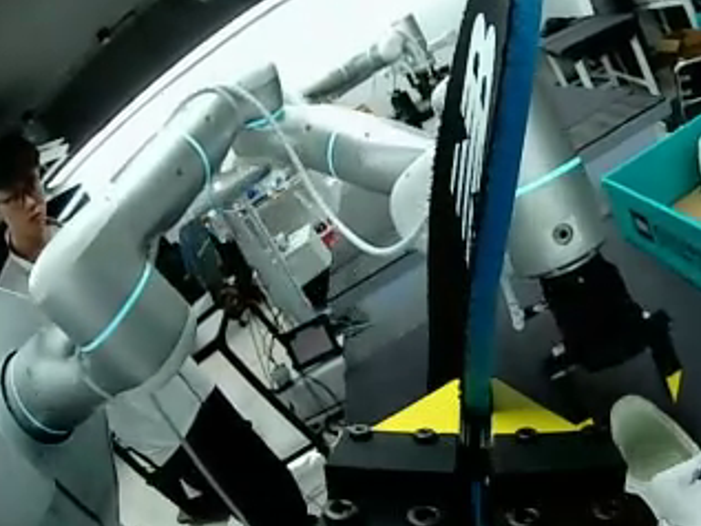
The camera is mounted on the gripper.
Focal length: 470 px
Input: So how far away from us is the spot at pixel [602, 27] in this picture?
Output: Close to 282.8 centimetres.
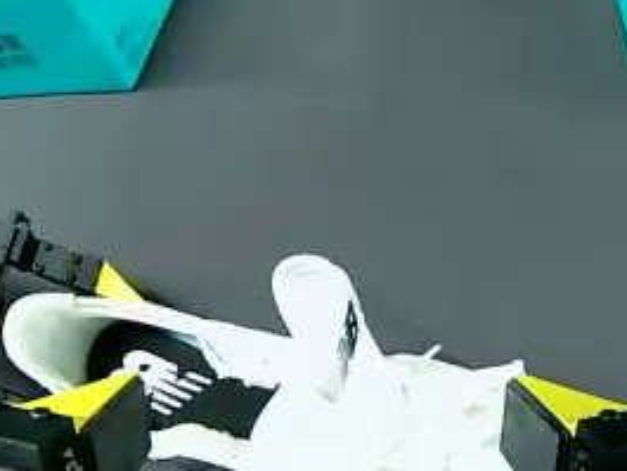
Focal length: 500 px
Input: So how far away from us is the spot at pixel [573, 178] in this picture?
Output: Close to 30.5 centimetres.
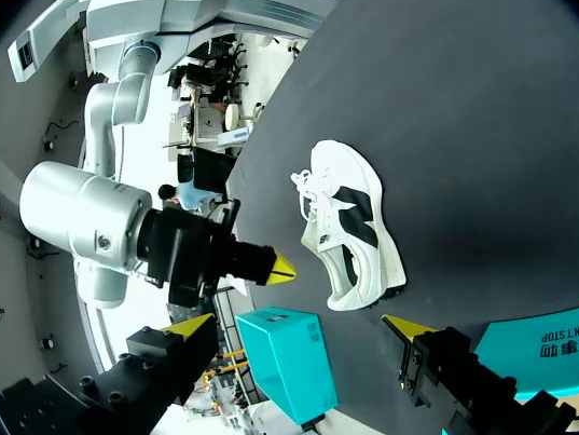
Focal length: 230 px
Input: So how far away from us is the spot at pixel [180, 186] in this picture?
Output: Close to 218.0 centimetres.
